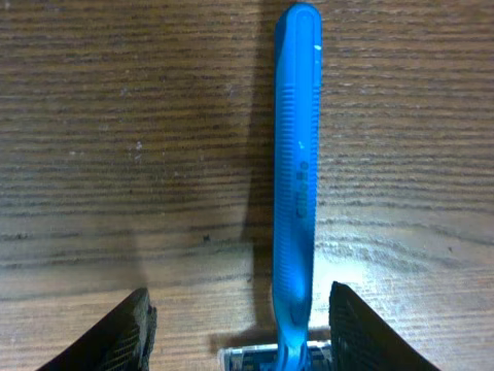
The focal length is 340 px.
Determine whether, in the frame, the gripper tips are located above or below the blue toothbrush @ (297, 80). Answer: The gripper tips appear below the blue toothbrush @ (297, 80) in the frame.
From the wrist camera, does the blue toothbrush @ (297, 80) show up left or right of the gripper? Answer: I'm going with right.
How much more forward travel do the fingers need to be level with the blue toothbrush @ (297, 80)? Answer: Still 1.4 cm.
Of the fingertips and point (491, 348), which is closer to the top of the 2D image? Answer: The fingertips are nearer the top of the 2D image than point (491, 348).
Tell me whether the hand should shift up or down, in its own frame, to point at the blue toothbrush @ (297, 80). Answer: You'd move up.
